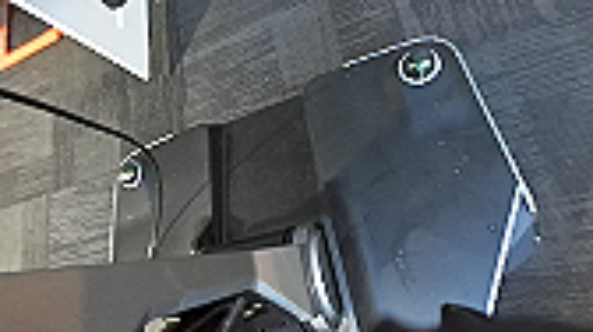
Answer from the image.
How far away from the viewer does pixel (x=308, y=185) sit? 488 mm
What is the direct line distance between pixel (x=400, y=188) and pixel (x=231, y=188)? 287 mm
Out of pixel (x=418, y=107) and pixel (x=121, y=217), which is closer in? pixel (x=418, y=107)
